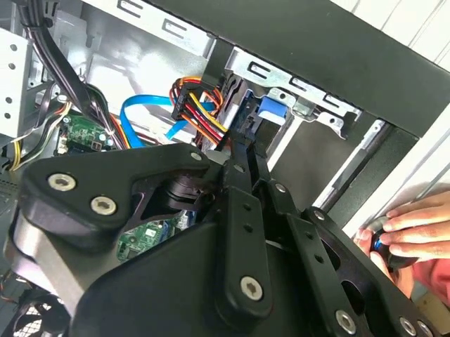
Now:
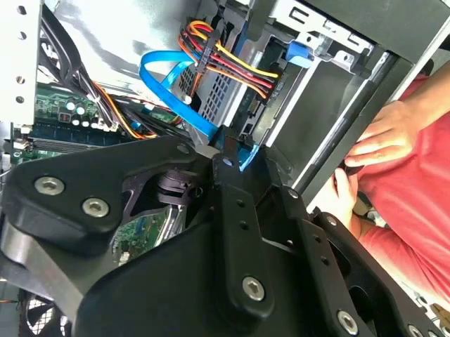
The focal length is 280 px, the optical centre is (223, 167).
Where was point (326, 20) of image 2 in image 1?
[292, 78]
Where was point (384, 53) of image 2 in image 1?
[378, 121]
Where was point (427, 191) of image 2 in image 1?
out of view
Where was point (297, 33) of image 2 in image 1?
[268, 89]
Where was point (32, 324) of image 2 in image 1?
[16, 330]
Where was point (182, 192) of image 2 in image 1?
moved
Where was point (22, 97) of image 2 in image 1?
[9, 114]
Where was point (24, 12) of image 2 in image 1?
[15, 49]
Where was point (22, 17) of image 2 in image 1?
[13, 52]
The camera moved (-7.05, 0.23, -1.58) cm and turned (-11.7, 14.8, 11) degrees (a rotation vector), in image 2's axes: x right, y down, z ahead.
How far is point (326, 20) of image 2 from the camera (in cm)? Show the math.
In image 1: (292, 78)
Lens distortion: small
Corrected for the turn = (292, 78) rotated by (11.7, -14.8, -11) degrees = (196, 7)
Parallax in x = 196 - 326 = -130 px
Pixels from centre = 196 - 223 = -27 px
Depth = (focal length · move right - pixels from centre · move ahead) / parallax = (280 · (-7.05) - (-27) · (-1.58)) / (-130) = (-1974 - 42.66) / (-130) = -2016.66 / (-130) = 15.5 cm
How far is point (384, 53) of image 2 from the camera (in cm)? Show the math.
In image 1: (378, 121)
Lens distortion: small
Corrected for the turn = (378, 121) rotated by (11.7, -14.8, -11) degrees = (284, 45)
Parallax in x = 284 - 384 = -100 px
Pixels from centre = 284 - 223 = 61 px
Depth = (focal length · move right - pixels from centre · move ahead) / parallax = (280 · (-7.05) - 61 · (-1.58)) / (-100) = (-1974 - (-96.38)) / (-100) = -1877.62 / (-100) = 18.8 cm
